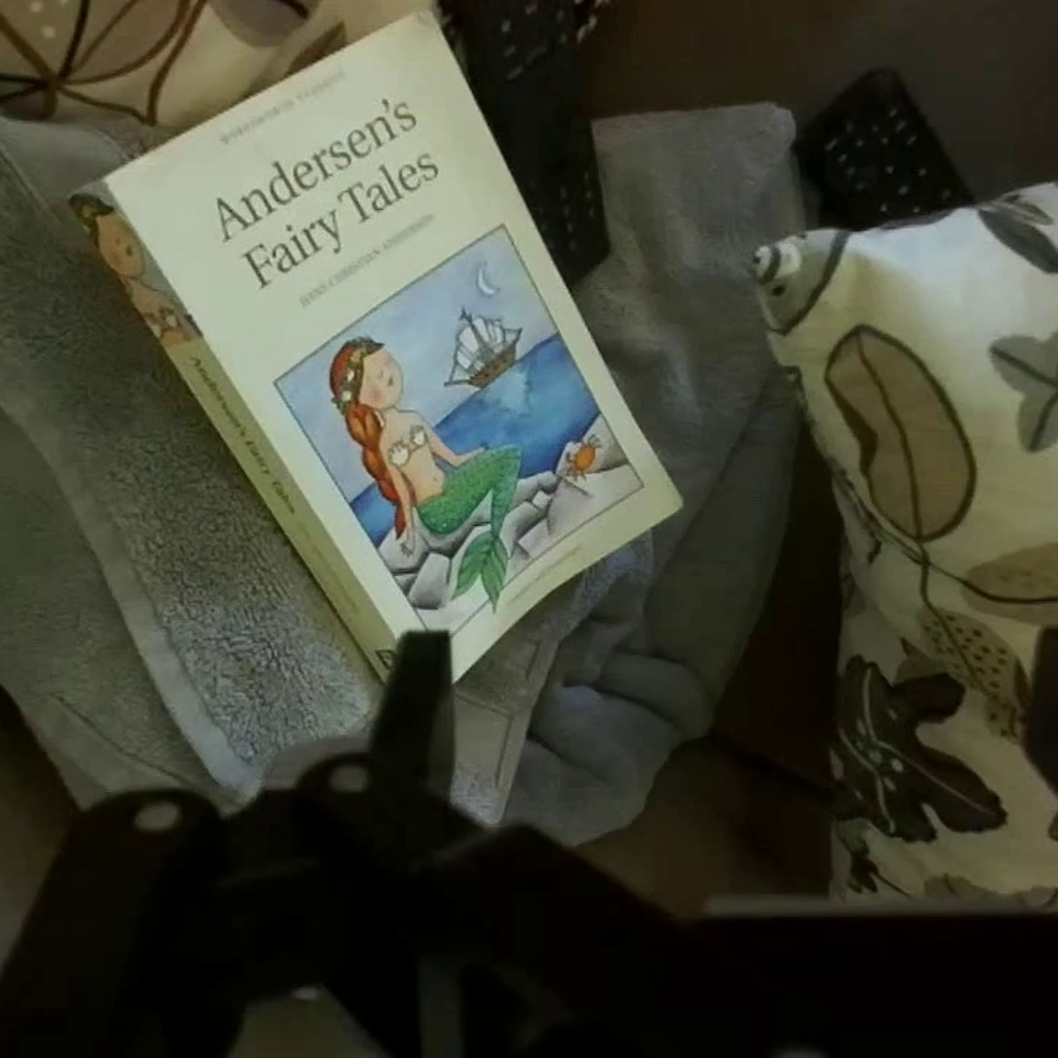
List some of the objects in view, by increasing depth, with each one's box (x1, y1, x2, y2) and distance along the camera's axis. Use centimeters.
1. black dotted fabric: [448, 0, 608, 284], 39.7 cm
2. black dotted fabric: [794, 69, 974, 231], 50.2 cm

